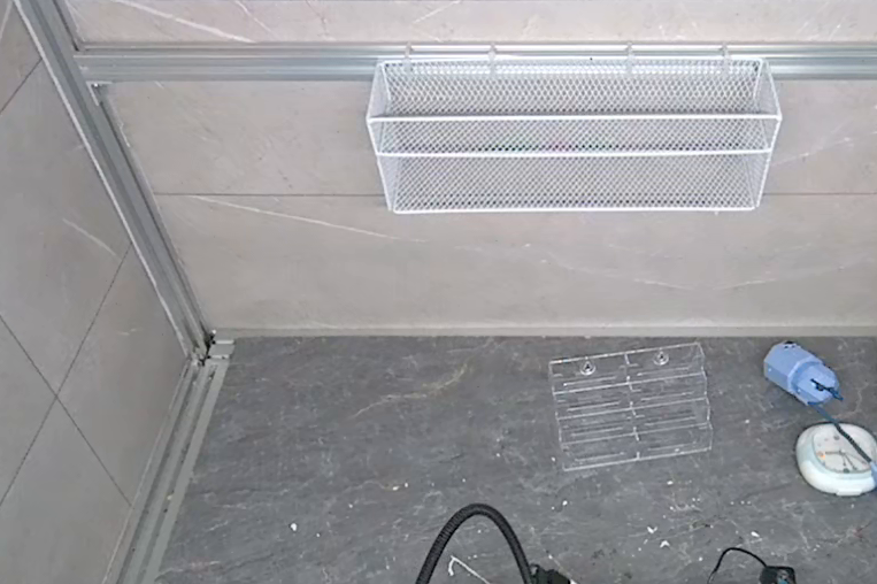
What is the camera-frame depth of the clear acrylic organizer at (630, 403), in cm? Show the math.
Edge pixels: (622, 346), (639, 460)
Physical size ~ 14.9 cm
Size in the image = sqrt((639 - 622)**2 + (460 - 346)**2) = 115 px
Focal length ~ 840 px
Depth = focal length * physical size / size in the image = 840 * 14.9 / 115 = 108.8 cm
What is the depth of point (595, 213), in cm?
110.9
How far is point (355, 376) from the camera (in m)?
1.189
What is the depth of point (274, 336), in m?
1.247
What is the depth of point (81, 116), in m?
0.958
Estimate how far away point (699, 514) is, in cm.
104.0
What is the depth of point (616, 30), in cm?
92.3
